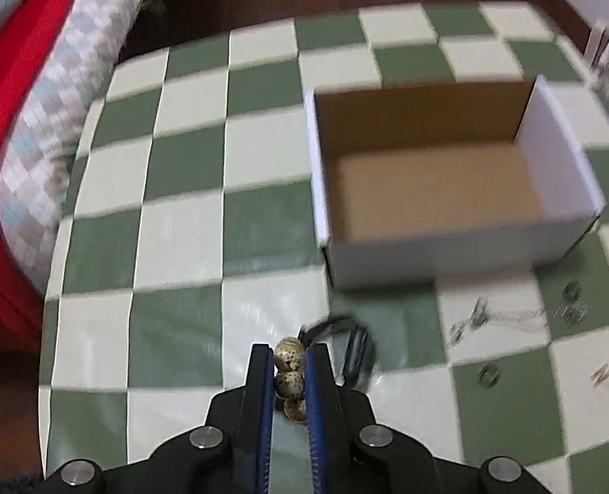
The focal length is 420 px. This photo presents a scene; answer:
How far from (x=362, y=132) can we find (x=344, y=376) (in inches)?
7.19

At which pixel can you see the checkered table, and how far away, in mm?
[174,245], 319 mm

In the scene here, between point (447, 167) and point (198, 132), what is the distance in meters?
0.22

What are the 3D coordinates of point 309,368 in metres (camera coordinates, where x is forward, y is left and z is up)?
(0.111, -0.001, -0.033)

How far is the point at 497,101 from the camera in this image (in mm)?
282

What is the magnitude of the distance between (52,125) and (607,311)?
584 mm

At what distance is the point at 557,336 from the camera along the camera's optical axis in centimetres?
24.6

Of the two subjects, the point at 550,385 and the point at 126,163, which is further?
the point at 126,163

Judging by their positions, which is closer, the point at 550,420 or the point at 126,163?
the point at 550,420

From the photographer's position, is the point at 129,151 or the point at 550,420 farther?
the point at 129,151

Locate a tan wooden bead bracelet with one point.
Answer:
[290, 374]

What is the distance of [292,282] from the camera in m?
0.29

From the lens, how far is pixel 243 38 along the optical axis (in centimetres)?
42.9

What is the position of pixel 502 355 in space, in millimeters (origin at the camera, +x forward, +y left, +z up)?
(249, -132, -72)

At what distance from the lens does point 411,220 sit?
299 millimetres

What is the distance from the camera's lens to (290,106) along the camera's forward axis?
1.208 ft

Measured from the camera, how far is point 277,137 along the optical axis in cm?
35.3

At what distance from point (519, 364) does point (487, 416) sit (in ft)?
0.13

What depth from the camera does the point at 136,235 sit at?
329mm
